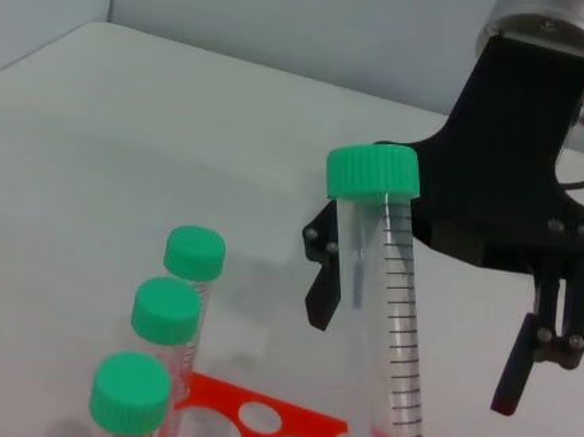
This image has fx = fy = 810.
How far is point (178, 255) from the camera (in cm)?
27.8
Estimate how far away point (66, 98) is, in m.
0.654
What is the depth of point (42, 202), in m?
0.508
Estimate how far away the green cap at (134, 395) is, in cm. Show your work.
Real size ≈ 2.0 cm
Edge pixels: (92, 387), (167, 402)
Size in pixels = sqrt((167 - 92)^2 + (402 - 387)^2) = 76 px
Distance = focal length * real size / size in pixels = 810 * 2.0 / 76 = 21.3 cm
